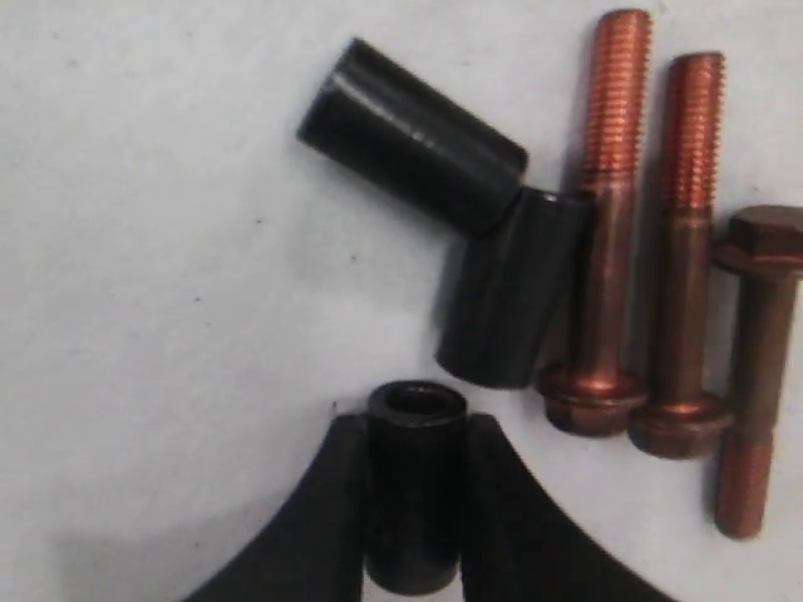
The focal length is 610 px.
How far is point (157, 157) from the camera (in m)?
0.100
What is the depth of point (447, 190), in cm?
9.4
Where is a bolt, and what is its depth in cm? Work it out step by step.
Position in the image: (590, 394)
Edge pixels: (590, 435), (595, 29)
Apparent size = sqrt((595 - 590)**2 + (435 - 29)**2) = 406 px
Physical size ~ 7.0 cm
Depth = focal length * physical size / apparent size = 610 * 7.0 / 406 = 10.5 cm
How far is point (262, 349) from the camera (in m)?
0.114
